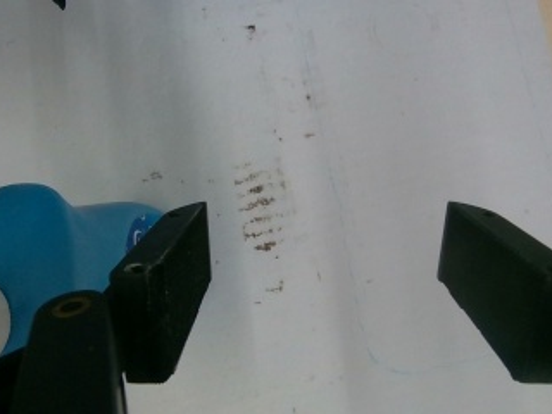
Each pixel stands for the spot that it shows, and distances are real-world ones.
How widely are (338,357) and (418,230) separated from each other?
117 millimetres

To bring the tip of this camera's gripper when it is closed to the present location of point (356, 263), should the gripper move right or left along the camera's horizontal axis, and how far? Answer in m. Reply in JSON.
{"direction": "right", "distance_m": 0.050}

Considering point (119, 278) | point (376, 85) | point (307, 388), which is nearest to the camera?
point (119, 278)

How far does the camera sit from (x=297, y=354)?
0.286 meters

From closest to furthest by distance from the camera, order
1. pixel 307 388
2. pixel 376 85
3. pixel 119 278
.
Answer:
pixel 119 278
pixel 307 388
pixel 376 85

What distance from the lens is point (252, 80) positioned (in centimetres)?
30.6

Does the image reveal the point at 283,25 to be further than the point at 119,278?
Yes

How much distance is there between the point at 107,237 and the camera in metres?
0.188

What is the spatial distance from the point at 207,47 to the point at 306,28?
0.083 m

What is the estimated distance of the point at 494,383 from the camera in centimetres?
28.2

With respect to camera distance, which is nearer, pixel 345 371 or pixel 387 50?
pixel 345 371

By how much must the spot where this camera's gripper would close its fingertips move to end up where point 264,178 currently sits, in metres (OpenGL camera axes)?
(-0.022, 0.029, -0.187)

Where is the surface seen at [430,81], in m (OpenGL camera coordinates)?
(0.128, 0.103, -0.304)

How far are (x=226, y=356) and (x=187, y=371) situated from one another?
32 mm

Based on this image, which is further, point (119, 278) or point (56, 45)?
point (56, 45)

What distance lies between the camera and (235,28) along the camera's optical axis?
1.018 ft

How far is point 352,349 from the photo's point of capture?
11.26 inches

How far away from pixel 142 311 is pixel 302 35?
291 millimetres

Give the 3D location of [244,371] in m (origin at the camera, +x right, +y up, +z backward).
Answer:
(-0.024, -0.125, -0.286)

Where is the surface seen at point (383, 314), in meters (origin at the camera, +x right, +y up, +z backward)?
(0.084, -0.084, -0.288)

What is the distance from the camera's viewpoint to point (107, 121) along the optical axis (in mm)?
306

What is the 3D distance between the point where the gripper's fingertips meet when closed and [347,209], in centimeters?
18.9

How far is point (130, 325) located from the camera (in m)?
0.072

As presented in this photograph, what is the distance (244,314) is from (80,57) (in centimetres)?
24.7

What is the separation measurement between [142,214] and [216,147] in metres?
0.088

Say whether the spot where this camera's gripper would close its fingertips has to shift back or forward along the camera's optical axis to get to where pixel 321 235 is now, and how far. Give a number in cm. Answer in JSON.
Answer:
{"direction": "forward", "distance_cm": 18.2}

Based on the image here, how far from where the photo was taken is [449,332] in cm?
28.6
